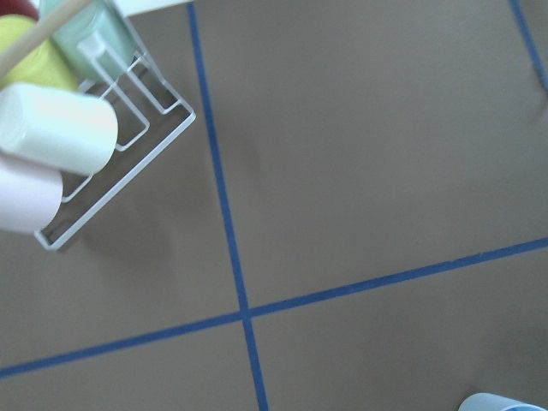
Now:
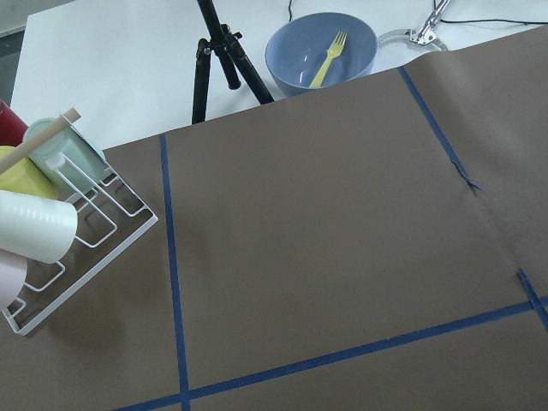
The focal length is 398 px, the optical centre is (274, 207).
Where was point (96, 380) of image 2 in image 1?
[146, 296]
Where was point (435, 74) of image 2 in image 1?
out of view
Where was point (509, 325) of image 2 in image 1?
out of view
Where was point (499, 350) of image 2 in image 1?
out of view
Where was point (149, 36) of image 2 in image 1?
out of view
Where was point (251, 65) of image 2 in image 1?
out of view
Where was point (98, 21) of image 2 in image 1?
out of view
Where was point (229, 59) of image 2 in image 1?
out of view
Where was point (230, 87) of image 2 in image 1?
out of view
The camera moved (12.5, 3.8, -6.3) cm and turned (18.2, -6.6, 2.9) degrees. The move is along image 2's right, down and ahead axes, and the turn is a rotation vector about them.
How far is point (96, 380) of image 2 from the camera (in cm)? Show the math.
In image 1: (146, 296)
Lens distortion: small
Corrected for the turn = (146, 296) rotated by (-18.2, 6.6, -2.9) degrees = (190, 445)
Disparity in x = 190 - 96 = 94 px
Pixels from centre = 190 - 274 = -84 px
Depth = (focal length * move right - pixels from centre * move ahead) / disparity = (398 * 12.5 - (-84) * (-6.3)) / 94 = (4975 - 529.2) / 94 = 4445.8 / 94 = 47.3 cm
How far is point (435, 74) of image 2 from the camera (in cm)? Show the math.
In image 1: out of view, so can't triangulate
Estimated depth: about 61.4 cm
